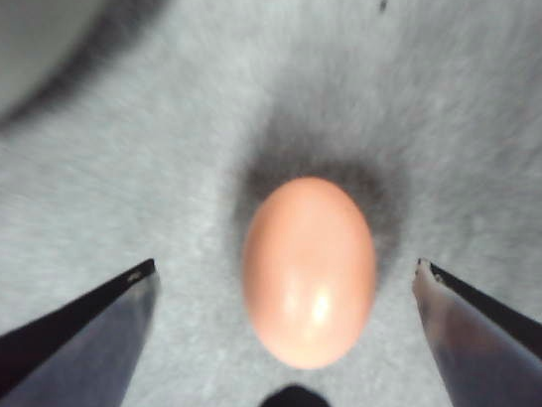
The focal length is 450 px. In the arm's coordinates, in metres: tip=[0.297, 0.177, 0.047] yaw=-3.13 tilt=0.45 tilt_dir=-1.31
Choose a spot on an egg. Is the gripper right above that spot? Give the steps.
Egg: at (309, 271)
Where the gripper would land: (287, 270)
Offset right in the image ≈ 0.007 m
Offset up in the image ≈ 0.000 m
Image right, in the arm's axes = (cos(yaw), sin(yaw)) = (cos(-3.13), sin(-3.13)) = (-1.000, -0.012)
Image up, in the arm's axes = (-sin(yaw), cos(yaw)) = (0.012, -1.000)
Move = offset right · image right + offset up · image up = 0.007 · (-1.000, -0.012) + 0.000 · (0.012, -1.000) = (-0.007, 0.000) m
New position = tip + move = (0.297, 0.177) + (-0.007, 0.000) = (0.290, 0.177) m
Length of the move = √((-0.007)² + 0.000²) = 0.007 m
Lined up (within 0.02 m)? 0.007 < 0.02, so yes
